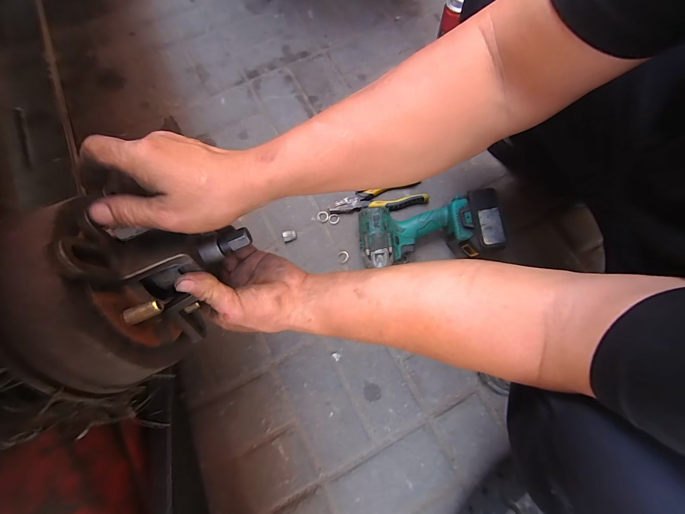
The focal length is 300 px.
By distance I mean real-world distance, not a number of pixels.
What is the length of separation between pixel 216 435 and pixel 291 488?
14.6 centimetres

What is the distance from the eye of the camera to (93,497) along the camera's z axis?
0.326 metres

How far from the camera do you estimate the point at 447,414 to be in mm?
501

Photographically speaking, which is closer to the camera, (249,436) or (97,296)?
(97,296)

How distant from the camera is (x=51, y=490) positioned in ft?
1.030

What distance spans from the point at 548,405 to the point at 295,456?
0.412 meters

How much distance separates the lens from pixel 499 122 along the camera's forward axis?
24.2cm

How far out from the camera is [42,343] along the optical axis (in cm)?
20.1

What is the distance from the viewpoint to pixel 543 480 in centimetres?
20.6

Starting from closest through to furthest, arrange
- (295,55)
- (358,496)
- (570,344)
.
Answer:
(570,344), (358,496), (295,55)

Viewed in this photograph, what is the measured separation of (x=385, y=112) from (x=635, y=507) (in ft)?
0.934

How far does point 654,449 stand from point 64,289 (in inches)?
14.15

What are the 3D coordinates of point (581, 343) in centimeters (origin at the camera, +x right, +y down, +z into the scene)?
(14.9, 5.4, 18.9)

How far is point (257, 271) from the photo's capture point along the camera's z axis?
12.47 inches

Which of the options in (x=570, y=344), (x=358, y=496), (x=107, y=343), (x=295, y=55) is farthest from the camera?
(x=295, y=55)

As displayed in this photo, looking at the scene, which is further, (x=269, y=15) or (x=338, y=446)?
(x=269, y=15)

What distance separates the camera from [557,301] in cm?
21.8

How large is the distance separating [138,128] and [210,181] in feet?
1.972

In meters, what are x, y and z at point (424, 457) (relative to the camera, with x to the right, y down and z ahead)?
(0.130, 0.319, 0.481)

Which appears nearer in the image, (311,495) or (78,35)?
(311,495)

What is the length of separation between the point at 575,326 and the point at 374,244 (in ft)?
1.132

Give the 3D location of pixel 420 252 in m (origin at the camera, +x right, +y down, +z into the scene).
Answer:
(0.148, -0.009, 0.576)

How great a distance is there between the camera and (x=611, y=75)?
19.7 centimetres
